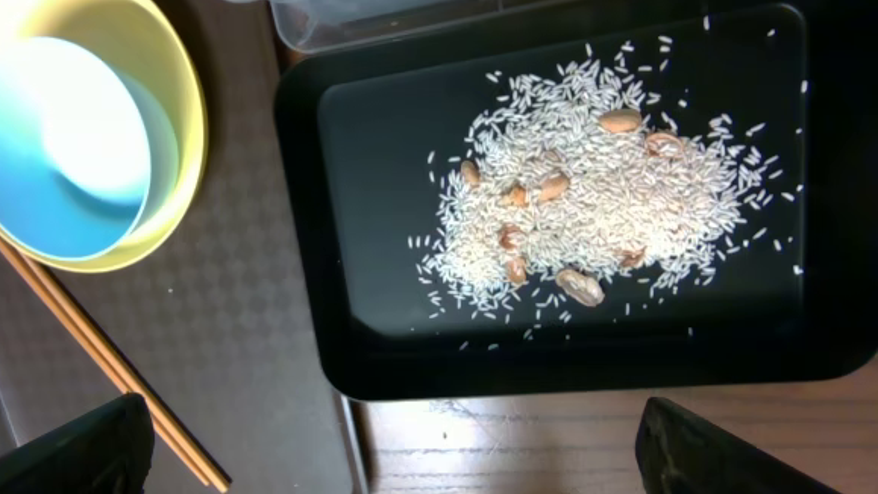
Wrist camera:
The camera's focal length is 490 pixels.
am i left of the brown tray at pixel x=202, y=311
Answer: no
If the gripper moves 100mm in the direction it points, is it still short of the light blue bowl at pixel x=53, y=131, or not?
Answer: yes
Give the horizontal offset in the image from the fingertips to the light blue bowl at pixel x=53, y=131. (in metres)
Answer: Probably 0.21m to the left.
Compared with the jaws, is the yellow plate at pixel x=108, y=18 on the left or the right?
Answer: Going by the photo, left.
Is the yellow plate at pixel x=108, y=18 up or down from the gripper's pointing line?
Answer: It's up in the gripper's frame.
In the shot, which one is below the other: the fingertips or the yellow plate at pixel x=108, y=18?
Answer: In the shot, the fingertips are below the yellow plate at pixel x=108, y=18.
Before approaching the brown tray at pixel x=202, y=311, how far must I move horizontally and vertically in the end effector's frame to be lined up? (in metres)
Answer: You'd move 0.13m to the left and 0.10m down.
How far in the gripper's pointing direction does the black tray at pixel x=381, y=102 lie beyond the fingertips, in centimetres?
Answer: I'd say 22cm.
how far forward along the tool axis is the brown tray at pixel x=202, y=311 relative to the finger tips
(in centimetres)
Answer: Looks like 21cm.
